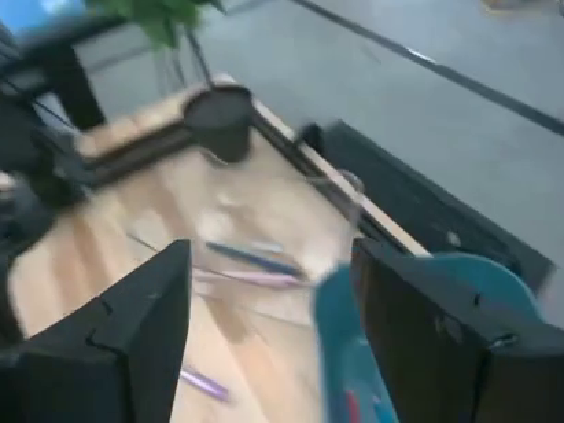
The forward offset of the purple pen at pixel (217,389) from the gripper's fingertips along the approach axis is 27.6cm.
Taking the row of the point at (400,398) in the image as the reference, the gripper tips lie above it.
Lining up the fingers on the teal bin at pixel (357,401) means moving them 11.9cm right and 31.2cm down.
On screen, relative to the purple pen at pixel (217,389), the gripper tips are higher.
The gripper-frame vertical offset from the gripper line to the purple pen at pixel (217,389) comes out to 32.9cm down.
